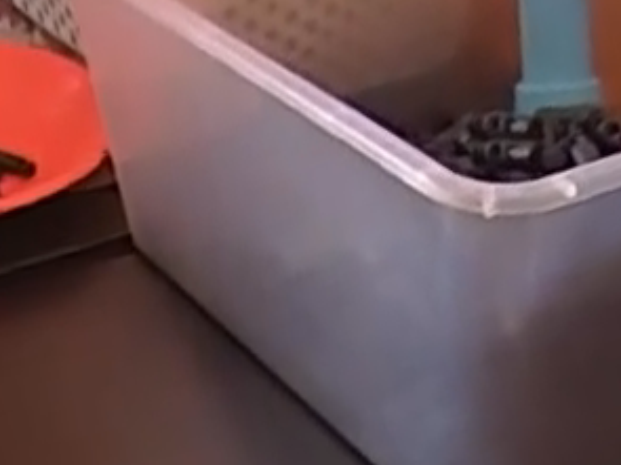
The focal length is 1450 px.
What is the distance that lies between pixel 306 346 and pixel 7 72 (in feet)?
0.974

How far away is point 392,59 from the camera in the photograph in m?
0.764

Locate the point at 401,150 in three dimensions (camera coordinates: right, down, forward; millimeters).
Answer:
(24, -22, 393)

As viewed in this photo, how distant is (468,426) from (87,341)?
0.218 meters

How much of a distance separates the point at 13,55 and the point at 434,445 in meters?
0.386

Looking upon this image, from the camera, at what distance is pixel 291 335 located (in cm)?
51.8

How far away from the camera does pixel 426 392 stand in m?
0.446

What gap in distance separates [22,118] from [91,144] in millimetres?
41

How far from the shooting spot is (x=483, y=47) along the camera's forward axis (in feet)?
2.557

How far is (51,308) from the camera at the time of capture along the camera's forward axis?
0.610m

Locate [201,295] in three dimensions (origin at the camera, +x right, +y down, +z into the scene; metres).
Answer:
(-0.044, 0.025, 0.582)

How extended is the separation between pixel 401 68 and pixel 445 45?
1.05 inches

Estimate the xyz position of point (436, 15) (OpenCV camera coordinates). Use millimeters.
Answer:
(65, -112, 759)

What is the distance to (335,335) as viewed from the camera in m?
0.487

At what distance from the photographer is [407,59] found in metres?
0.767

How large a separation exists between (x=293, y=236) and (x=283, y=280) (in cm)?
2.3

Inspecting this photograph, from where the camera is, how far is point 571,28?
0.665 metres

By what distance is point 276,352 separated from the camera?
53.4cm
